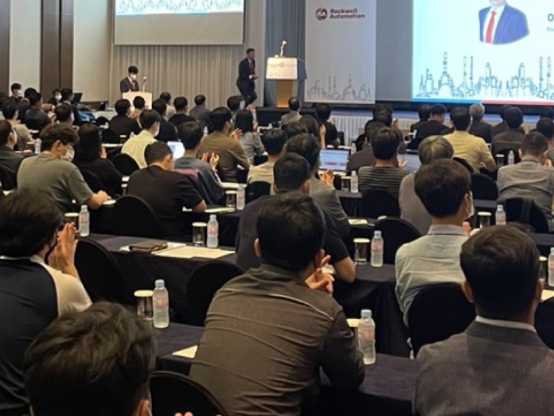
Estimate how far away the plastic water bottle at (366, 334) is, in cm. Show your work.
Opposite edges: (364, 309), (367, 365)
Physical span: about 18.0 cm
Span in the image = sqrt((367 - 364)^2 + (365 - 309)^2) = 56 px
Focal length: about 1180 px
Depth = focal length * physical span / span in the image = 1180 * 18.0 / 56 = 379.3 cm
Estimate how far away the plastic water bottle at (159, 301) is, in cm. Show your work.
Opposite edges: (160, 279), (161, 328)
Physical span: about 18.4 cm
Span in the image = sqrt((161 - 160)^2 + (328 - 279)^2) = 49 px
Depth = focal length * physical span / span in the image = 1180 * 18.4 / 49 = 443.1 cm
